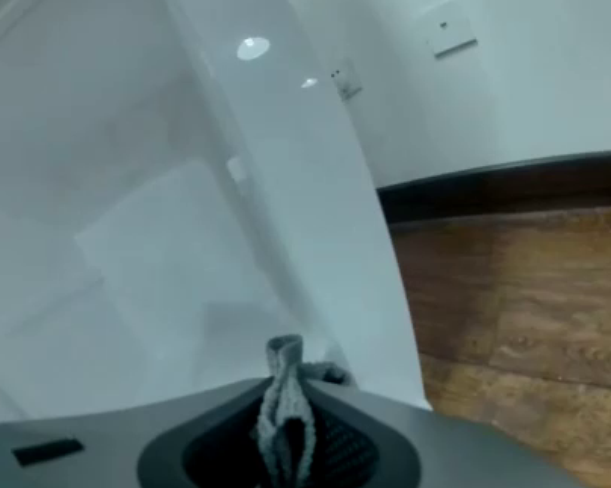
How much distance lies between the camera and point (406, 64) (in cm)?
36.5

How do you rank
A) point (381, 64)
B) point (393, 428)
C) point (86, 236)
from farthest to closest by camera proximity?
point (381, 64), point (86, 236), point (393, 428)

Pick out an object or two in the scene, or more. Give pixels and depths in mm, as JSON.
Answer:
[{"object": "cloth", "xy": [286, 396], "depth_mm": 89}]

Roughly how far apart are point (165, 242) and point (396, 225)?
48.2cm

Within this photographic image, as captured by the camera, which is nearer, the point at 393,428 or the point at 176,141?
the point at 393,428

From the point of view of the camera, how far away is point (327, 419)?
0.074 meters

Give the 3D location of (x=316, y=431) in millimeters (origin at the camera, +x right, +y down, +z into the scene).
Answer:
(6, 80, 80)

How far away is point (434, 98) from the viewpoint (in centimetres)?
36.7

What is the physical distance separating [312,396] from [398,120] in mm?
515

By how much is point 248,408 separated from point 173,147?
240 millimetres

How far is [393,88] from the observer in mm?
407

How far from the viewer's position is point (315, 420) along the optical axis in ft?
0.265

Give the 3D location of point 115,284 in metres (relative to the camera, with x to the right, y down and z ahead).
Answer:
(-0.215, 0.044, 0.208)

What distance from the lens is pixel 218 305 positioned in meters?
0.235

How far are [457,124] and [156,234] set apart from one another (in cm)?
51.2

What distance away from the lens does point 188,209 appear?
22.0 centimetres

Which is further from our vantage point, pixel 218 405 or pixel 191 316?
pixel 191 316

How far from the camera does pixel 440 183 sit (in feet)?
1.416
